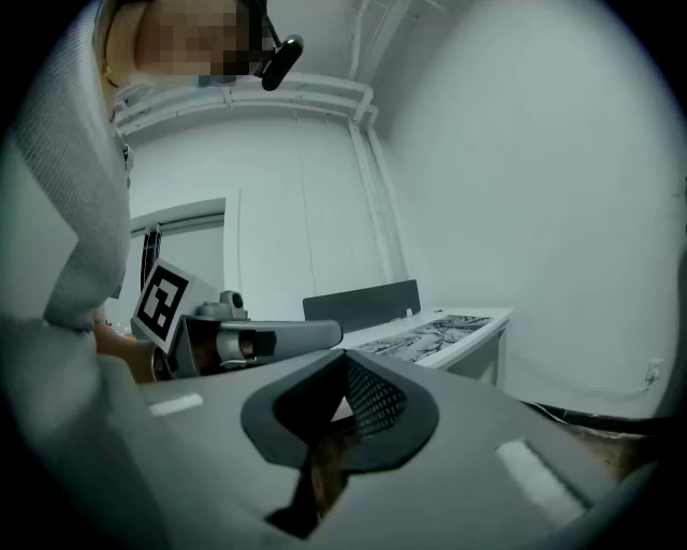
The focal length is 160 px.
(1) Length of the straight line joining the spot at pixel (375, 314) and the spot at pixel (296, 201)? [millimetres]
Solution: Between the spot at pixel (375, 314) and the spot at pixel (296, 201), the distance is 963 mm.
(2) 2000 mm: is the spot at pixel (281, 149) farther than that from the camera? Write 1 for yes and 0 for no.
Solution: 0
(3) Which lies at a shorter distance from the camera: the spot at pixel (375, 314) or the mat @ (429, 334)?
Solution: When the spot at pixel (375, 314) and the mat @ (429, 334) are compared by distance to the camera, the closer is the mat @ (429, 334).
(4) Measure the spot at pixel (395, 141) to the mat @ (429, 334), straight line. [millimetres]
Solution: Going straight from the spot at pixel (395, 141) to the mat @ (429, 334) covers 1849 mm.
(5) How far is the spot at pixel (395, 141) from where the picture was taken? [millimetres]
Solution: Relative to the camera, the spot at pixel (395, 141) sits at a depth of 1431 mm.
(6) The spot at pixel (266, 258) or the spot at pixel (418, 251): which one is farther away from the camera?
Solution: Between the spot at pixel (266, 258) and the spot at pixel (418, 251), the object deeper in the scene is the spot at pixel (418, 251).
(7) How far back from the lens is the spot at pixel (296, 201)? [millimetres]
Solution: From the lens, the spot at pixel (296, 201) is about 1107 mm away.
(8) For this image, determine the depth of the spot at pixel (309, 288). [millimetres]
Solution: From the lens, the spot at pixel (309, 288) is about 1035 mm away.
